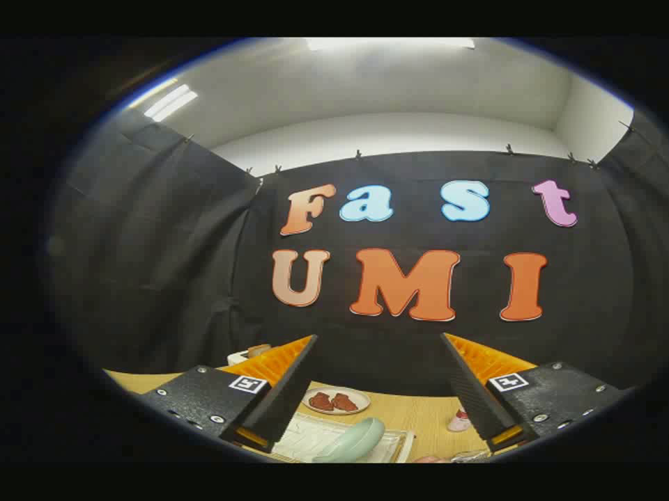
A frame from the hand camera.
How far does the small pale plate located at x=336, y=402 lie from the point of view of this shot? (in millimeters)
Close to 548mm.

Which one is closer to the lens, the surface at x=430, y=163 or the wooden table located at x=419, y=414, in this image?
The wooden table located at x=419, y=414.

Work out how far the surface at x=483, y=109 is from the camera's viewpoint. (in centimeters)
I'd estimate 86.5cm.

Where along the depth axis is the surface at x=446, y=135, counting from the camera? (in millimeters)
Roughly 905mm from the viewpoint.

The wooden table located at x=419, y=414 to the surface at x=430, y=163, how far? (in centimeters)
It comes to 100.0cm.

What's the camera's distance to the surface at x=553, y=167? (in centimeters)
It's 50.8cm away.

